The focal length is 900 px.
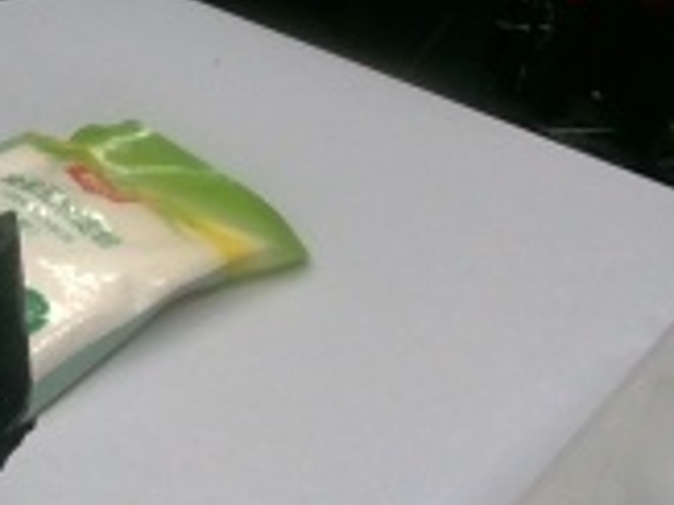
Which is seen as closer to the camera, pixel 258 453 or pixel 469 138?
pixel 258 453

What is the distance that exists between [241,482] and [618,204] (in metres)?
0.299

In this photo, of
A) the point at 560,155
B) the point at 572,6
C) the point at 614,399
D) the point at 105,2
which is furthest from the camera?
the point at 572,6

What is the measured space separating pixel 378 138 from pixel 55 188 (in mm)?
226

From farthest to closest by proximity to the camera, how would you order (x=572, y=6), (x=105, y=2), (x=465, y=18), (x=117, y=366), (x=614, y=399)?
(x=572, y=6), (x=465, y=18), (x=105, y=2), (x=117, y=366), (x=614, y=399)

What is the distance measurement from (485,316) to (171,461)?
161 millimetres

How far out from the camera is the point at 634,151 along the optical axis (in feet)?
6.867

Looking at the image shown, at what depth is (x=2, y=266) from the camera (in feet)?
0.290

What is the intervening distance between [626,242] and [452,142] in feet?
0.427

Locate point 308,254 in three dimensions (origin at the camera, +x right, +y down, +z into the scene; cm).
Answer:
(-1.3, 0.1, 41.1)

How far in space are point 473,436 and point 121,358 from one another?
0.136 metres

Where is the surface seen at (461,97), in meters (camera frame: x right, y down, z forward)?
(0.266, -0.335, 1.936)

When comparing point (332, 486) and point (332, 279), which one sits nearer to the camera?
point (332, 486)

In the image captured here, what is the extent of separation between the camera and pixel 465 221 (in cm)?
47.3

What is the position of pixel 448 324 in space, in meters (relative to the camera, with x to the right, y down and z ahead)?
(0.048, 0.031, 0.392)

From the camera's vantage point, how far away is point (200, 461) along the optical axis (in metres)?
0.308

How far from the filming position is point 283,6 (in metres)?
1.621

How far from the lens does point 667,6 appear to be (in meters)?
2.161

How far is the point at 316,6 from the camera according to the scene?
5.494 ft

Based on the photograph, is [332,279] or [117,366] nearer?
[117,366]

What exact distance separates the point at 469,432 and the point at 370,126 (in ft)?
0.884

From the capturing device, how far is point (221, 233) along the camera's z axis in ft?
1.256

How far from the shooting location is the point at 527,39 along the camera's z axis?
2030 millimetres
